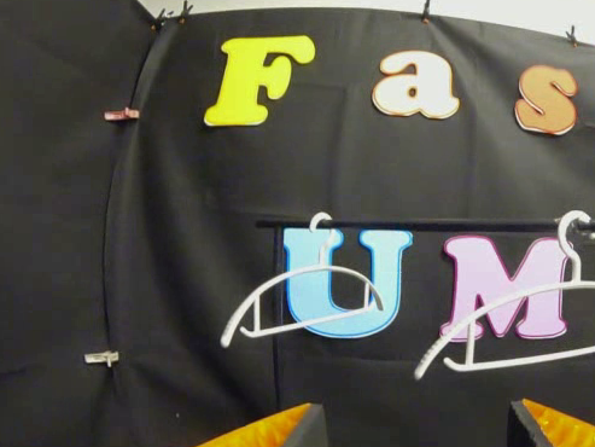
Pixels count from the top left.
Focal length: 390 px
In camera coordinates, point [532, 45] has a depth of 35 inches.
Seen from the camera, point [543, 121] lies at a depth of 34 inches.
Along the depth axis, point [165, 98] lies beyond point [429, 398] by 10 inches.
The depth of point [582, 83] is 33 inches.
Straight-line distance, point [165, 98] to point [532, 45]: 44 inches.
